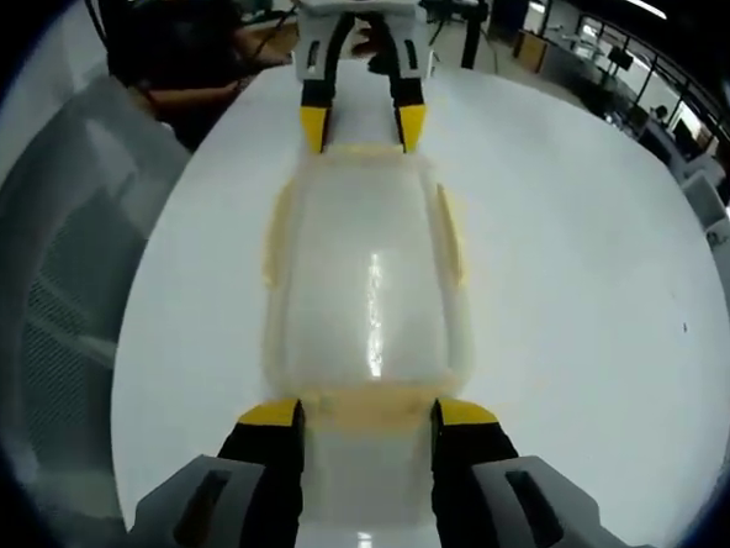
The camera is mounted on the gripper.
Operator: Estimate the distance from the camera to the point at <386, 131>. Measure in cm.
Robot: roughly 22.7 cm
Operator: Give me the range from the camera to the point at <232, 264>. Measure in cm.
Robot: roughly 15.9 cm
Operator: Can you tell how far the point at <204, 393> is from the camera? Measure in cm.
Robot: roughly 12.0 cm
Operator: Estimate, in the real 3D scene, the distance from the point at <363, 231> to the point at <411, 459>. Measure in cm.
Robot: roughly 13.8 cm
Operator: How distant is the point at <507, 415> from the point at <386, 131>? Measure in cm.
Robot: roughly 25.1 cm
